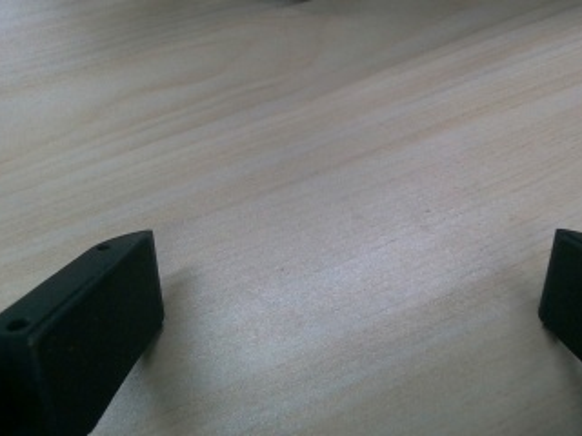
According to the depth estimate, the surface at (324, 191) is 12.8 cm from the camera.
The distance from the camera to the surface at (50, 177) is 13.4 cm.
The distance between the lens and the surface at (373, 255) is 11.6 cm.
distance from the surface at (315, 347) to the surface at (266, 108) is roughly 8.6 cm
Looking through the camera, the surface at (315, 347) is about 10.7 cm away.
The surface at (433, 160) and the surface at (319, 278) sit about 5.8 cm from each other.
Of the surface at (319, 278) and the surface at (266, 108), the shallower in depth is the surface at (319, 278).
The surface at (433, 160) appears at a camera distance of 13.2 cm.
